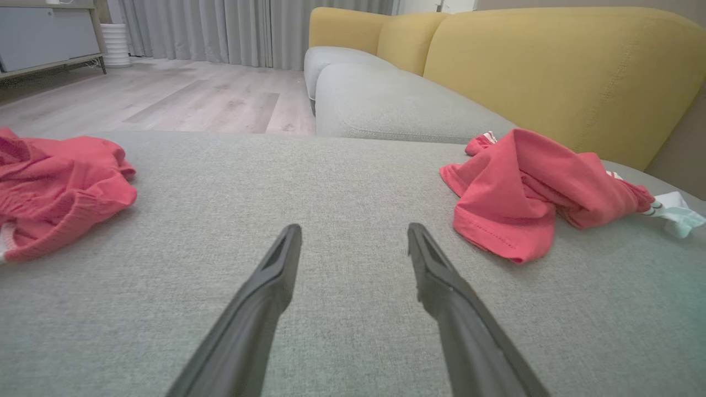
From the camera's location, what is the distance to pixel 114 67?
2351mm

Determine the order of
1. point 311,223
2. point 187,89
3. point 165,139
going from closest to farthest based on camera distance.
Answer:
point 311,223, point 165,139, point 187,89

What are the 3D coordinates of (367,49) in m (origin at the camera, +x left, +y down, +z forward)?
(-0.128, -1.518, 2.521)

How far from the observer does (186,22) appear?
288.4 cm

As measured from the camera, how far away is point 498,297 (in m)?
0.188

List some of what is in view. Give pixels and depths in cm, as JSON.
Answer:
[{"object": "yellow backrest", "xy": [551, 72], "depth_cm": 72.8}]

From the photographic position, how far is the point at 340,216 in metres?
0.237

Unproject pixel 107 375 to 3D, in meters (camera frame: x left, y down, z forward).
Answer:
(0.122, 0.082, 0.126)

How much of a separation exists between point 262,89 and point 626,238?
2470 millimetres

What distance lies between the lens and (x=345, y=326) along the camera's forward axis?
6.31 inches

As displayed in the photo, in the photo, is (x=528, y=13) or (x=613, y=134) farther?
(x=528, y=13)

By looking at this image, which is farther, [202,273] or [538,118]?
[538,118]

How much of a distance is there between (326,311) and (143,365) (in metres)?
0.098

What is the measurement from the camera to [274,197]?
0.250 m

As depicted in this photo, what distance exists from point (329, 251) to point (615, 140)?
842 millimetres

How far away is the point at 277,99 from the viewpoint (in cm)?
202.7

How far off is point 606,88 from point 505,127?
0.226m

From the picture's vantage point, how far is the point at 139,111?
148.1 cm
